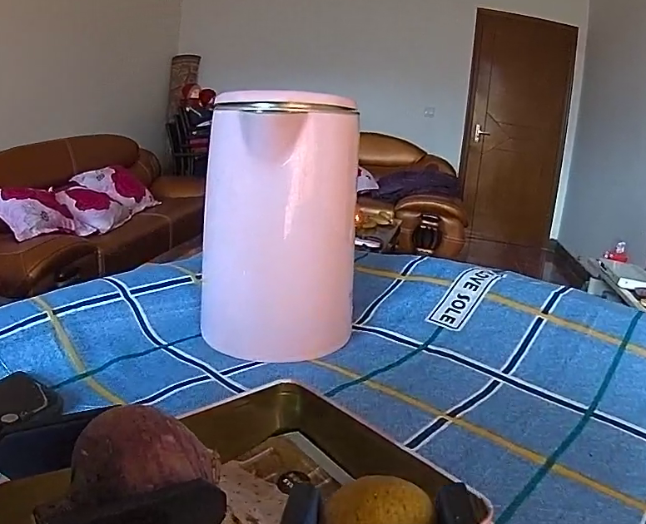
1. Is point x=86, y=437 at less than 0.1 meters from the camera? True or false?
False
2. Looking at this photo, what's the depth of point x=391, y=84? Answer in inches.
Roughly 163.7 inches
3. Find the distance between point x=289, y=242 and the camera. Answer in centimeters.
Roughly 39.9 centimeters
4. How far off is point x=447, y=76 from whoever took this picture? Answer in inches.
Roughly 160.8 inches
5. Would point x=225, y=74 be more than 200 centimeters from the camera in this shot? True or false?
True
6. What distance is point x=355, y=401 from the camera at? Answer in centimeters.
Roughly 35.3 centimeters
